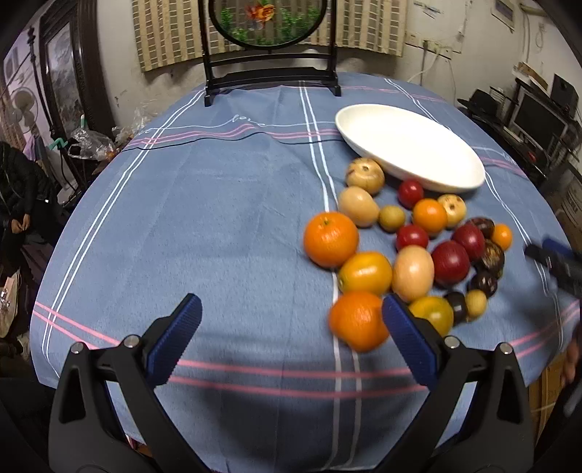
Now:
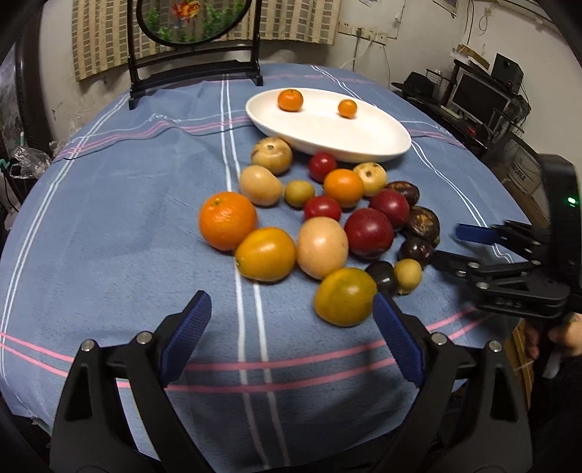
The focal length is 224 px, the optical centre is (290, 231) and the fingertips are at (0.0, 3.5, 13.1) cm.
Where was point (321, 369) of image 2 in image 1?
[401, 381]
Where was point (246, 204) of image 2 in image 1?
[352, 226]
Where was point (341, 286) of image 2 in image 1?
[429, 311]
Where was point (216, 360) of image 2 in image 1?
[314, 369]
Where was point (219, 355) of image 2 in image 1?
[319, 364]
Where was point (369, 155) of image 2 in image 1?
[452, 187]
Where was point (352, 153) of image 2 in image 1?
[438, 184]
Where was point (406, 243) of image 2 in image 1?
[477, 276]
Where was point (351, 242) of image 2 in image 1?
[436, 272]
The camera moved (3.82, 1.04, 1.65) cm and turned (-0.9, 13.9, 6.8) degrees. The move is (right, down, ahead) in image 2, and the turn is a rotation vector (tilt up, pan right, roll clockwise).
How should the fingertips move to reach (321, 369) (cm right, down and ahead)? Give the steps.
Same point in image 1: (401, 381)
Lens distortion: too large to triangulate
Estimated depth ≈ 11.3 cm
Right of the camera ≈ 1.8 cm
Down from the camera ≈ 8.1 cm
From the fingertips = (right, down, depth) - fingertips = (1.8, 8.1, 11.3) - (0.0, 3.5, 13.1) = (1.8, 4.6, -1.8) cm
Between the fingers? no
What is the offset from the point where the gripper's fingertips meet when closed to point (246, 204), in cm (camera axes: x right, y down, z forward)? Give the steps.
Same point in image 1: (352, 226)
Lens distortion: small
Corrected for the turn = (352, 226) rotated by (0.9, -13.9, -6.8) degrees = (295, 219)
Disparity in x = 295 - 246 = 49 px
Pixels from centre = 295 - 290 = 5 px
Depth = (focal length × move right - pixels from centre × move ahead) / disparity = (224 × 3.82 - 5 × 1.65) / 49 = (855.68 - 8.25) / 49 = 847.43 / 49 = 17.3 cm
Right of the camera = (x - centre x) × depth / focal length = (246 - 290) × 17.3 / 224 = -3.4 cm
Down from the camera = (y - centre y) × depth / focal length = (204 - 231) × 17.3 / 224 = -2.1 cm
From the fingertips = (right, down, depth) - fingertips = (-3.4, -2.1, 17.3) - (0.0, 3.5, 13.1) = (-3.4, -5.6, 4.2) cm
Between the fingers? no
